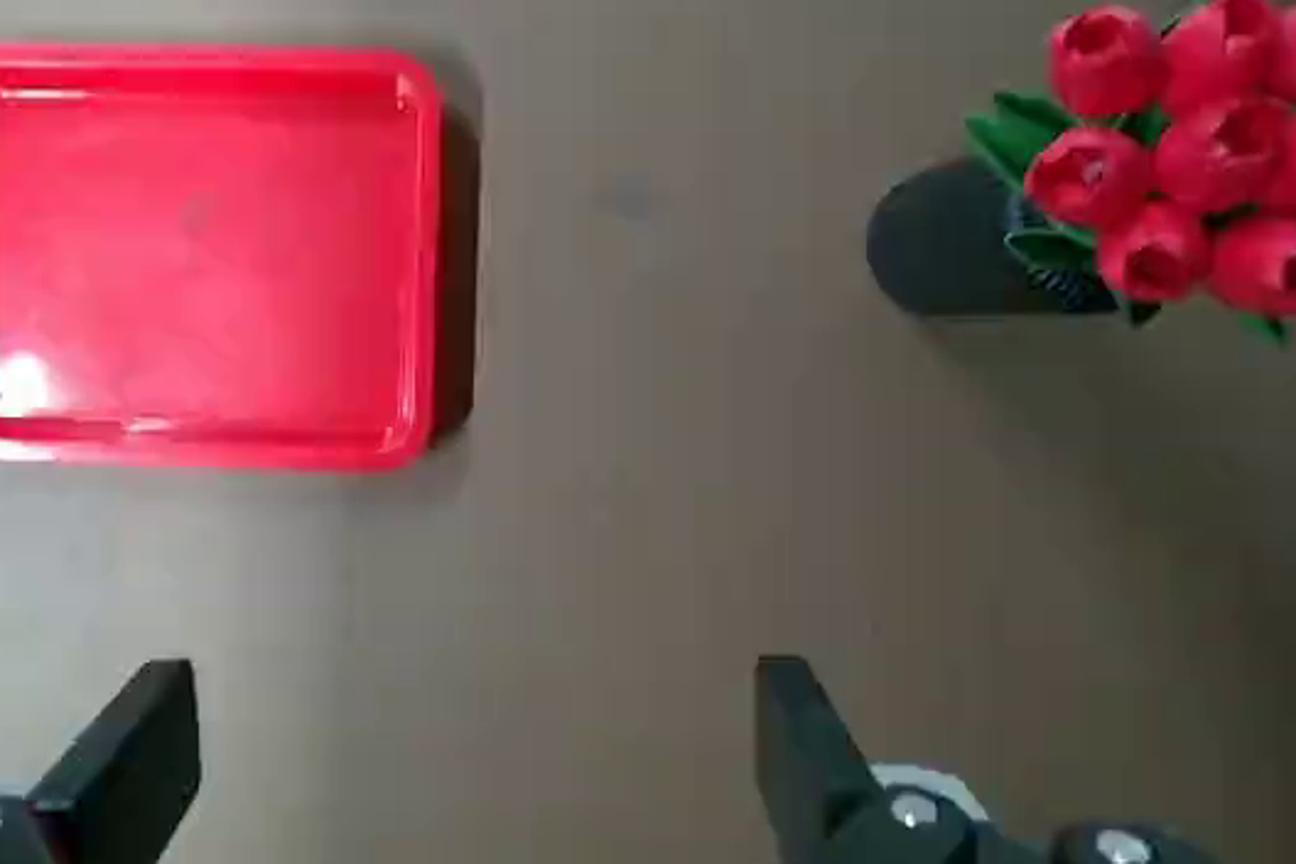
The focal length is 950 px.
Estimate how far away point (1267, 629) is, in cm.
61.6
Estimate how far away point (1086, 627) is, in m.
0.62
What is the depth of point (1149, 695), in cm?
61.8
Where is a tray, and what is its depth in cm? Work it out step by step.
Position in the image: (180, 244)
Edge pixels: (172, 463), (182, 48)
Size in the image = √((182 − 172)² + (463 − 48)²) = 415 px
True size ≈ 26.1 cm
Distance = focal length × true size / size in the image = 950 × 26.1 / 415 = 59.7 cm
